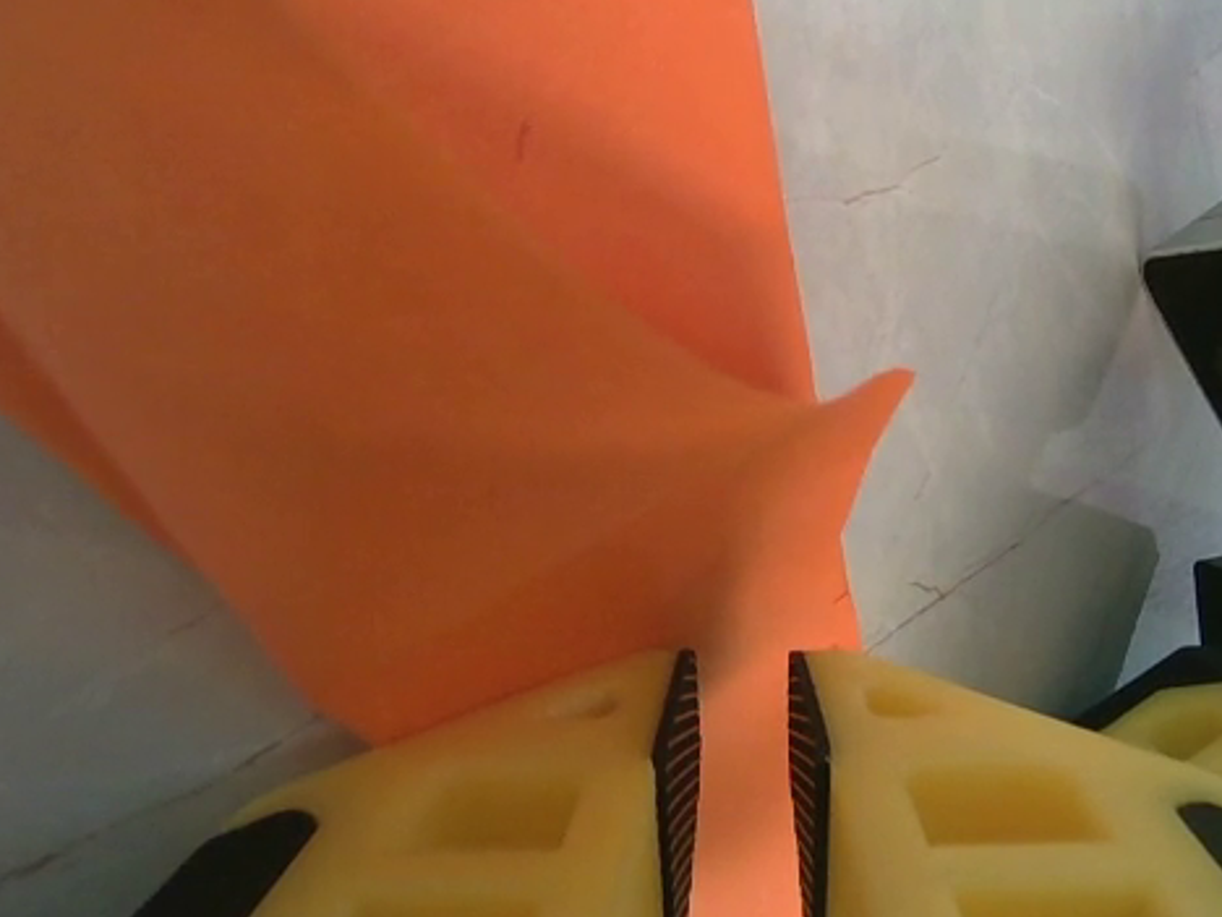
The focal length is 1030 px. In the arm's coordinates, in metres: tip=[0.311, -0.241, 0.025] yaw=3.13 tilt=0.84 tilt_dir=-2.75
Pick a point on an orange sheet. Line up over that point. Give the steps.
Orange sheet: pixel (348, 205)
Spot straight below the gripper: (726, 695)
Gap right in the image: about -0.033 m
Gap up in the image: about 0.046 m
Image right, in the arm's axes = (cos(yaw), sin(yaw)) = (cos(3.13), sin(3.13)) = (-1.000, 0.012)
Image up, in the arm's axes = (-sin(yaw), cos(yaw)) = (-0.012, -1.000)
Move = gap right * image right + gap up * image up = -0.033 * (-1.000, 0.012) + 0.046 * (-0.012, -1.000) = (0.032, -0.046) m
Goal = tip + move = (0.311, -0.241) + (0.032, -0.046) = (0.343, -0.287) m
Distance to move = sqrt(0.032^2 + (-0.046)^2) = 0.056 m
Lined up already (within 0.02 m)? 0.056 >= 0.02, so no
